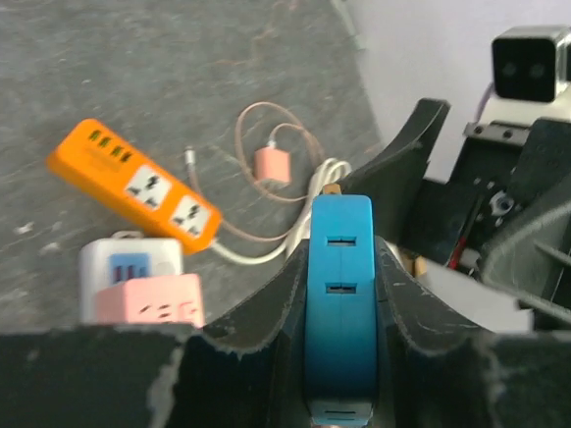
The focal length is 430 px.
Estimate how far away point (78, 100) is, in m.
0.400
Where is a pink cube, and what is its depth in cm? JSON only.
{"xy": [159, 299], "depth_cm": 31.7}
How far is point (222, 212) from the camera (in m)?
0.491
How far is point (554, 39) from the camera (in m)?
0.244
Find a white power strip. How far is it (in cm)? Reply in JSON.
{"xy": [125, 256], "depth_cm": 36.5}
